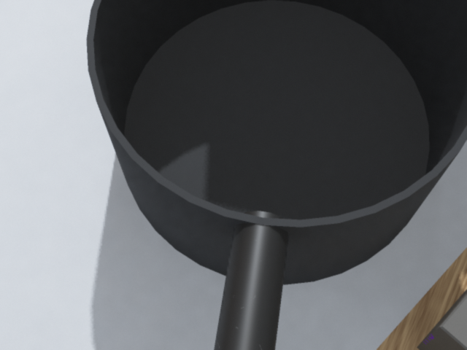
- How far off is the spot at 22,231 from whoever took this picture?
- 41.6 cm
- Distance of the spot at 136,82 from the lens?
- 44.4 cm
- How much distance separates the camera from the spot at 151,206?
- 37.5 cm
- How far away does the spot at 442,61 sit from the point where this was shot?
- 40.5 cm
- Give me the depth of the spot at 310,225.
- 31.8 cm
- nearer the camera? the spot at 238,270 or the spot at 163,307
- the spot at 238,270
- The spot at 163,307 is how far from the spot at 22,231?
- 8.1 cm
